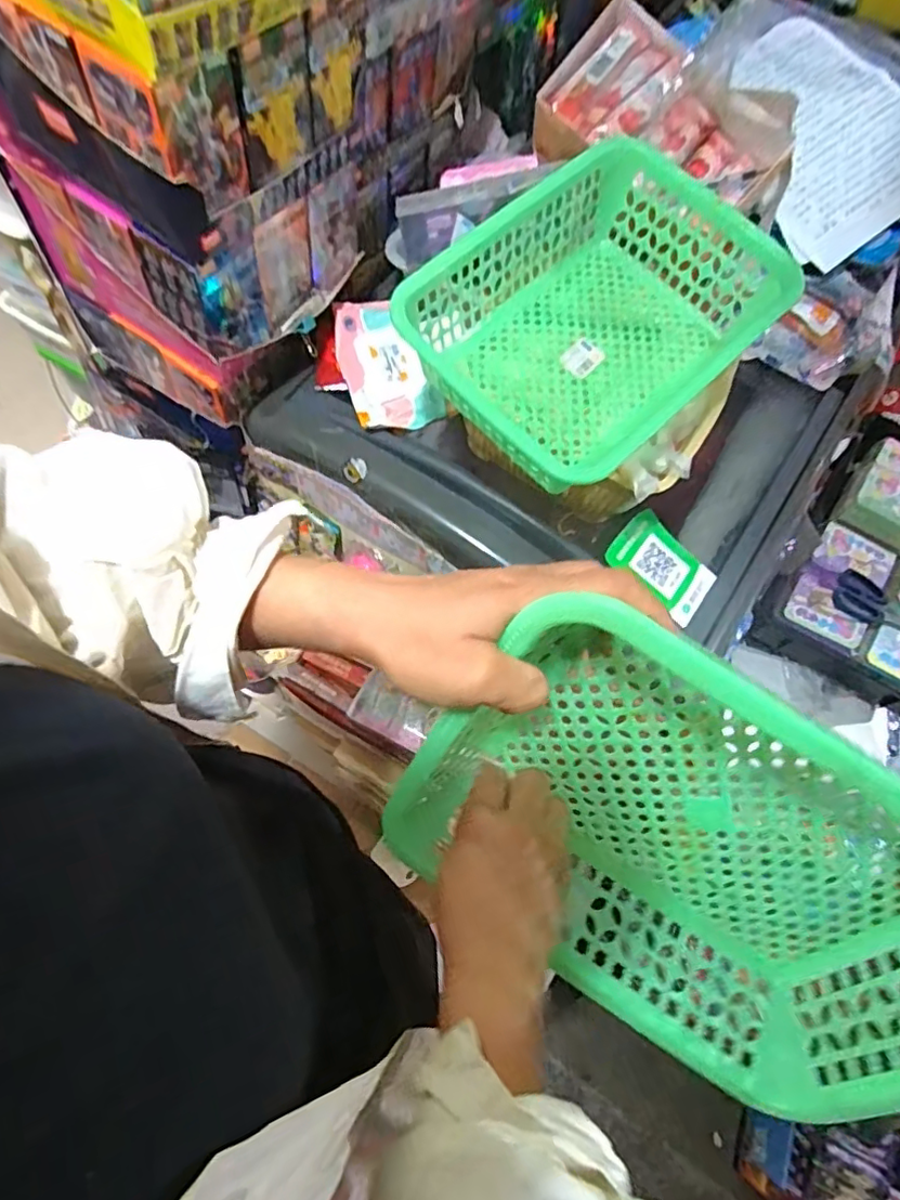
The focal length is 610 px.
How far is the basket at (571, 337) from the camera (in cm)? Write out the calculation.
Edges: (464, 418), (712, 191)
True size ≈ 29.4 cm
Apparent size = √((712 - 464)² + (418 - 191)²) = 336 px
Depth = focal length × true size / apparent size = 610 × 29.4 / 336 = 53.4 cm
